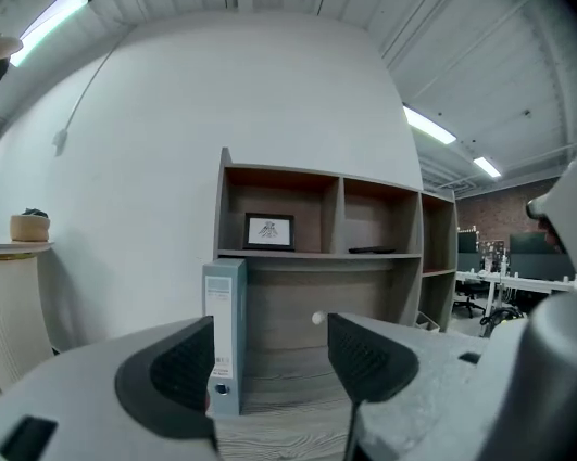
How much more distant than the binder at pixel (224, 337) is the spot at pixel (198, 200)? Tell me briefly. It's 25.1 cm deeper.
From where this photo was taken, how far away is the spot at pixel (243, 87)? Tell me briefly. Estimated at 53.5 cm.
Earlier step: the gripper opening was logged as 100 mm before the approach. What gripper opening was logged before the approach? The gripper opening was logged as 100 mm.
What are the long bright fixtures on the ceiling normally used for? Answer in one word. Lighting
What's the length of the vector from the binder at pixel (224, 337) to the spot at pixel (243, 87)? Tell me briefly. My estimate is 83.0 cm.
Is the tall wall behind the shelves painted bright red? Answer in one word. No
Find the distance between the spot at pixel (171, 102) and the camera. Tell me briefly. 47.6 cm from the camera.
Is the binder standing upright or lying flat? The binder is standing upright.
